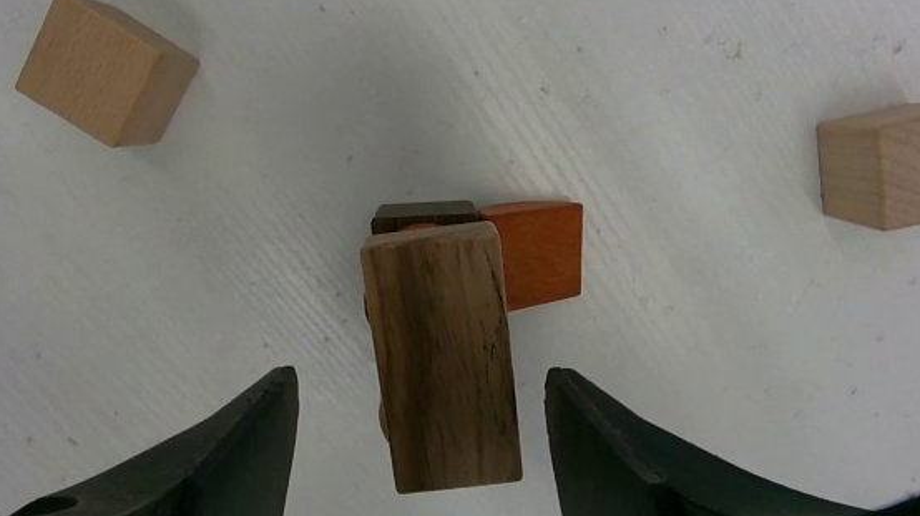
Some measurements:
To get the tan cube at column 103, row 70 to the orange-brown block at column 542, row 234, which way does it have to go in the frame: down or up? down
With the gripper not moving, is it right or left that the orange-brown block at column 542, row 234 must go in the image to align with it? left
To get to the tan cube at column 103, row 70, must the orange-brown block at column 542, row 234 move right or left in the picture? left
